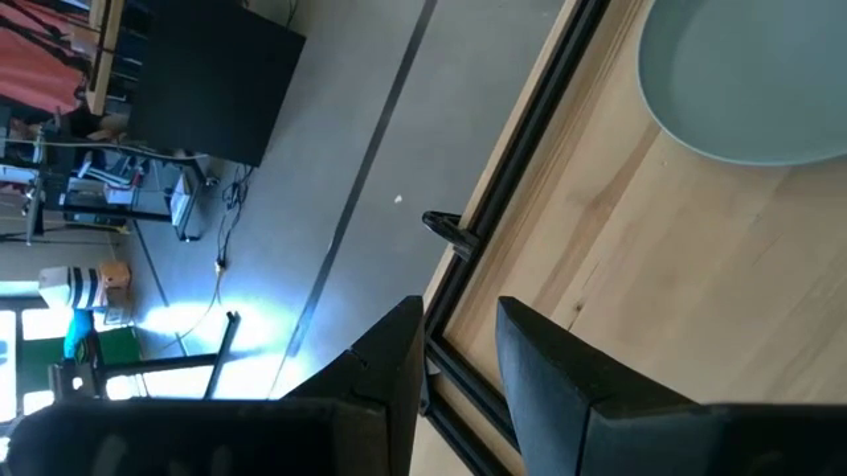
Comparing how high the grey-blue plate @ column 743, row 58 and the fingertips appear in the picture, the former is higher.
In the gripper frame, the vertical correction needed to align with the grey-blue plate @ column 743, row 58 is 0.075 m up.
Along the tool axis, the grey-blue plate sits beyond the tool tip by 0.233 m.
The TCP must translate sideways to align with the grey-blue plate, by 0.215 m to the right.
